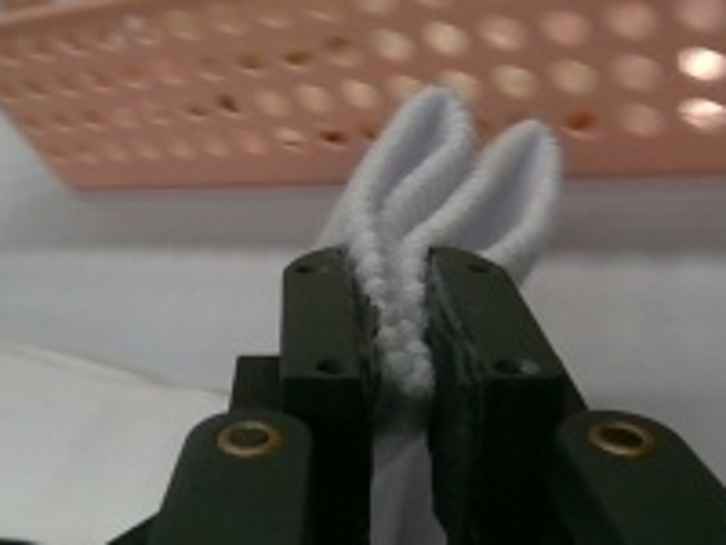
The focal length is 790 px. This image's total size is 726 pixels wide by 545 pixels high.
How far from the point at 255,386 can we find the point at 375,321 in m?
0.016

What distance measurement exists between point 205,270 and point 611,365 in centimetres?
13.2

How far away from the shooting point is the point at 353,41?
0.212 meters

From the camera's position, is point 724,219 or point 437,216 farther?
point 724,219

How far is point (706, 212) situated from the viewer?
20.9cm

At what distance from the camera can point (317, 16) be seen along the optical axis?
0.208 metres

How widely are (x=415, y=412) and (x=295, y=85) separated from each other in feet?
0.530

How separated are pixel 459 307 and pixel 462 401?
1.4 centimetres

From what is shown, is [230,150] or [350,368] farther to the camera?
[230,150]

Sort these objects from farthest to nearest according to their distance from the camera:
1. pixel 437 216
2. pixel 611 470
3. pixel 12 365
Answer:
pixel 12 365, pixel 437 216, pixel 611 470

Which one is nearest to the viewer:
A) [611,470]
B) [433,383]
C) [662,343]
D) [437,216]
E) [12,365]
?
[611,470]

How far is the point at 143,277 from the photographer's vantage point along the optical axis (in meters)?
0.265

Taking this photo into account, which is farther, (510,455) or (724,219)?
(724,219)

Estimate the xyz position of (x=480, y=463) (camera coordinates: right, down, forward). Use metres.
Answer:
(0.011, 0.018, 0.075)

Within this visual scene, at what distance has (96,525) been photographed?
19.8cm

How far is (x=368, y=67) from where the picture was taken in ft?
0.714

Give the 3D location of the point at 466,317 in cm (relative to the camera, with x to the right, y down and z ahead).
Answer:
(1.1, 0.5, 8.5)

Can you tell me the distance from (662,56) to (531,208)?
0.076 m

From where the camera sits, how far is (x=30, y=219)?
31.4 centimetres

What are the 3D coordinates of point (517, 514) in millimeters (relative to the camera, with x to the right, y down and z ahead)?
(15, 23, 76)

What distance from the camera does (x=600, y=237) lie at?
0.703ft

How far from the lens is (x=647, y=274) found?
0.663 ft

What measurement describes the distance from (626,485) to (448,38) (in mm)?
159
